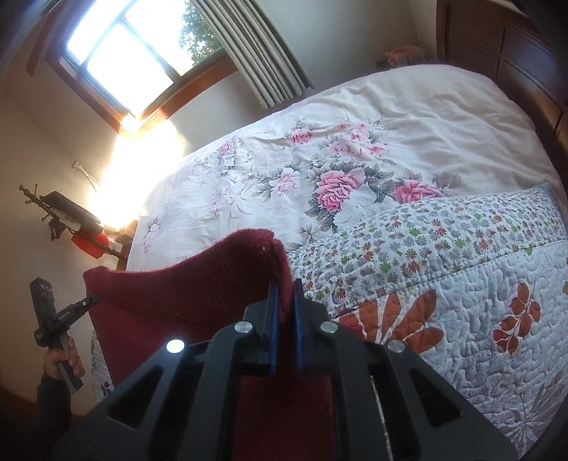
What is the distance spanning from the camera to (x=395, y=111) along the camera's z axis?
55.2 cm

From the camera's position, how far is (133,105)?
1.404 meters

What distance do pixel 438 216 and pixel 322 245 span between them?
19.5 cm

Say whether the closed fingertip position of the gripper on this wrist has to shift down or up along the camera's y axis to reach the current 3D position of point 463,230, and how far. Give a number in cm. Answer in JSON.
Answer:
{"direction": "up", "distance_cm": 3.8}

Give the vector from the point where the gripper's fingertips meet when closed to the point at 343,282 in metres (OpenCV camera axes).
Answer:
(0.074, 0.030, 0.144)

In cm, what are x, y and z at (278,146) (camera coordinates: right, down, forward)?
(-3.0, -32.4, 78.3)

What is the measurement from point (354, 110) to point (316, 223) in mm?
459

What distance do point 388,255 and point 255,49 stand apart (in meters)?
1.409

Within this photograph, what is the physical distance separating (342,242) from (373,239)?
56mm

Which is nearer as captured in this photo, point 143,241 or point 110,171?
point 143,241

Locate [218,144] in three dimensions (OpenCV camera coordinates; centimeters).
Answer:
(-35.8, -46.7, 104.8)

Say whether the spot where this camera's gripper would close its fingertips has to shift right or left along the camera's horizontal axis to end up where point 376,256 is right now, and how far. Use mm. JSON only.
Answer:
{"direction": "right", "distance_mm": 111}

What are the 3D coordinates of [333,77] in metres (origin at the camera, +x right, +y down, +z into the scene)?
(0.331, -1.085, 1.216)

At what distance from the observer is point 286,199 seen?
646 mm

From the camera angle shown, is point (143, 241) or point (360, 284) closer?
point (360, 284)

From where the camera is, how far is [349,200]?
507 mm

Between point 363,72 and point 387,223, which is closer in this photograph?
point 387,223

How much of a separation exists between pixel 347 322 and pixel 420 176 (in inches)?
15.53

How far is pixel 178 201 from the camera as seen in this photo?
99.1cm

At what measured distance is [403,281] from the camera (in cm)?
22.4

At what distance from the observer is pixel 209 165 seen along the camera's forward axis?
984mm

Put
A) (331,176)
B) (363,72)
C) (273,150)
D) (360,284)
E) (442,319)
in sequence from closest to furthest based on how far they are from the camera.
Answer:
(442,319)
(360,284)
(331,176)
(273,150)
(363,72)

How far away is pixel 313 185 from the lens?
1.990ft

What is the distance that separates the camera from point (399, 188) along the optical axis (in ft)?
1.446

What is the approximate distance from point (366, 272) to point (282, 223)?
374mm

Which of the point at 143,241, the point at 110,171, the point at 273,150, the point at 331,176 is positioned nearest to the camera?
the point at 331,176

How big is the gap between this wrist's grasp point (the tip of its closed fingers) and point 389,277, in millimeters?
162
